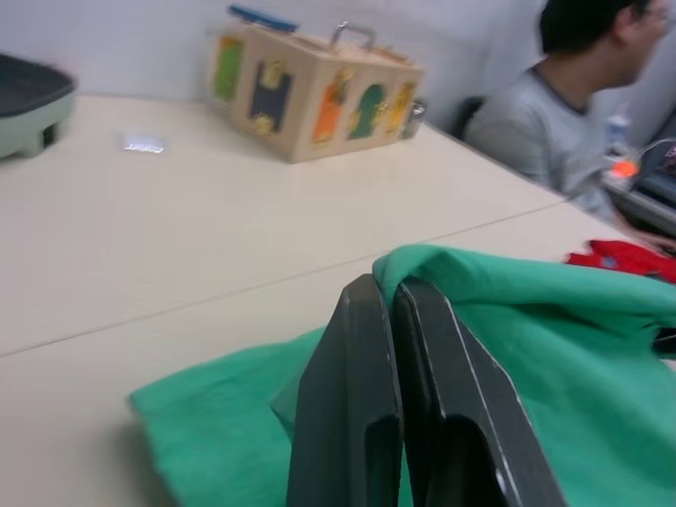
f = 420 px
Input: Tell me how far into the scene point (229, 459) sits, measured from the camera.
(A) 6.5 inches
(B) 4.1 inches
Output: (A)
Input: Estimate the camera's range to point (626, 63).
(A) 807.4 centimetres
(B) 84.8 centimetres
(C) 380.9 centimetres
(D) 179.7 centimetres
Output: (B)
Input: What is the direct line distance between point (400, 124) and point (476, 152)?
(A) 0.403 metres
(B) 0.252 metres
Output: (B)
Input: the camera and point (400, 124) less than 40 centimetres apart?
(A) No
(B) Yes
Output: (A)
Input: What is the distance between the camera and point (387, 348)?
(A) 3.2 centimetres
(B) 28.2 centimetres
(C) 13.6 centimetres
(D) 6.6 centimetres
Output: (D)
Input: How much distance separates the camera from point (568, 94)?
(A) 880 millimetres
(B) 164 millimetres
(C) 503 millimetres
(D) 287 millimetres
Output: (A)
